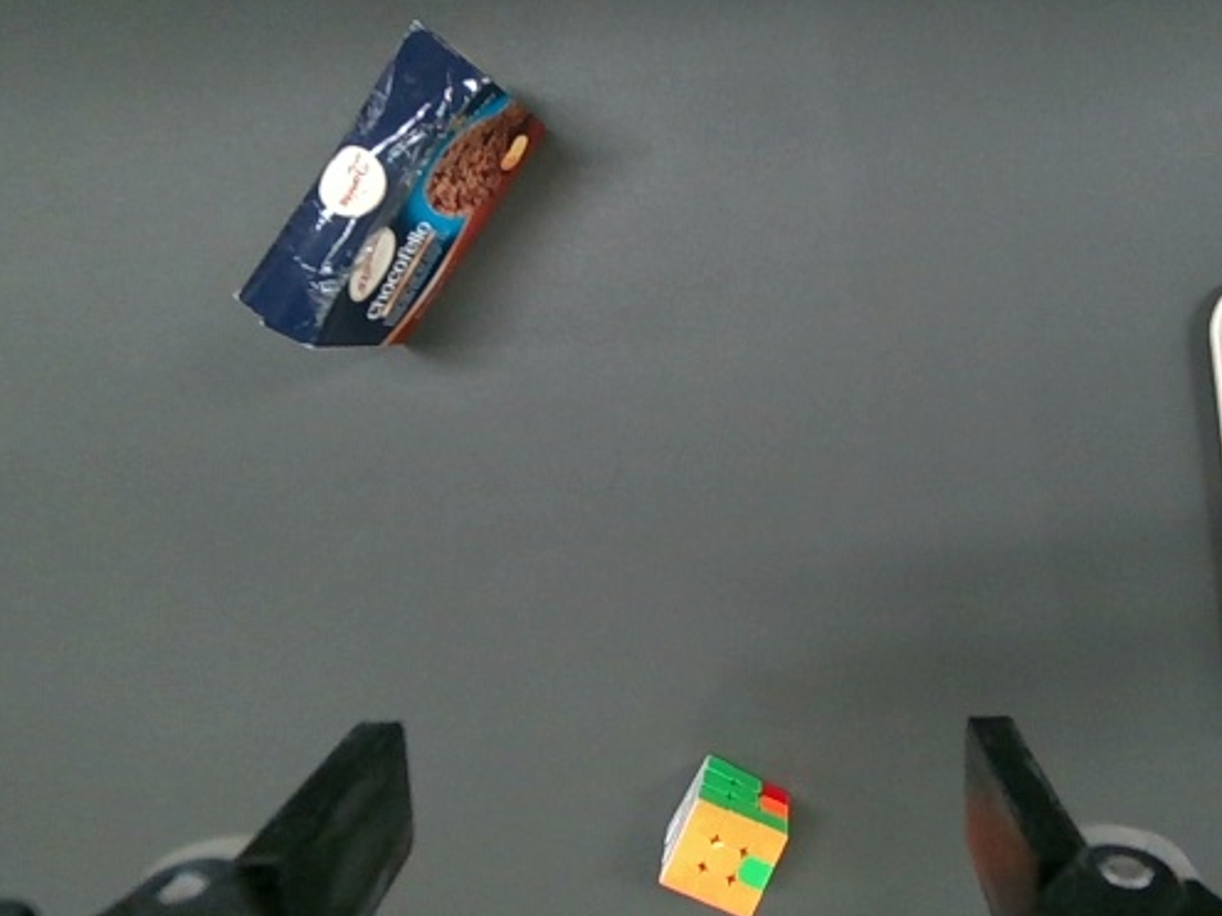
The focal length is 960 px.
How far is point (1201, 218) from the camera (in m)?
0.549
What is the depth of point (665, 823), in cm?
58.7
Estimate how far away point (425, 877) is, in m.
0.592
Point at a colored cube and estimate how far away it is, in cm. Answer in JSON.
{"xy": [727, 840], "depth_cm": 52.2}
